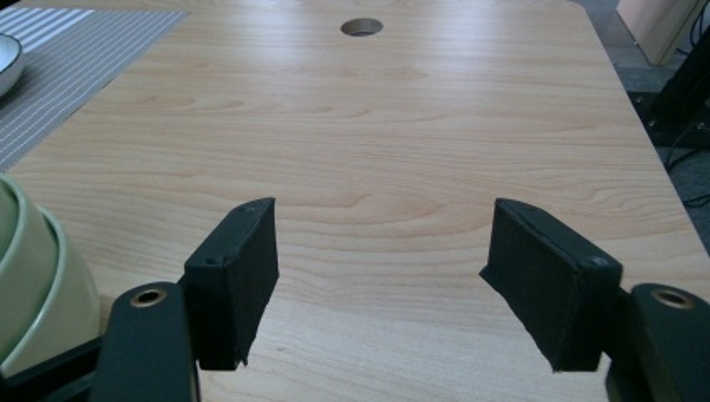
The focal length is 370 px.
The bowls @ (32, 283) sits 14 cm from the camera.
The distance between the lens and the placemat @ (76, 67) is 40 cm.
The z-distance from the camera to the spot at pixel (190, 164) is 28 cm.
Comparing the spot at pixel (421, 151) and the spot at pixel (218, 121), the more distant object is the spot at pixel (218, 121).
